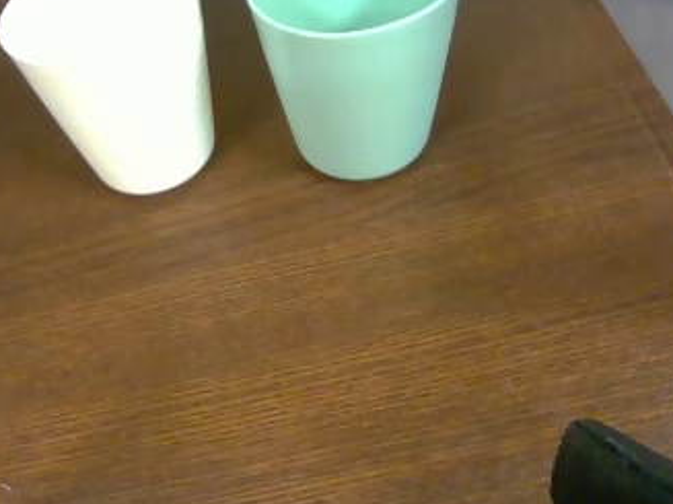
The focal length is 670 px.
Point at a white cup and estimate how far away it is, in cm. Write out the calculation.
Location: (101, 25)
Opposite edges: (28, 81), (204, 61)
Apparent size = sqrt((204 - 28)**2 + (81 - 61)**2) = 177 px
Actual size ~ 6.7 cm
Depth = focal length * actual size / apparent size = 670 * 6.7 / 177 = 25.4 cm
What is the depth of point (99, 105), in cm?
24.9
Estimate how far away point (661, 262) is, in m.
0.234
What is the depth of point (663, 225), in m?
0.243
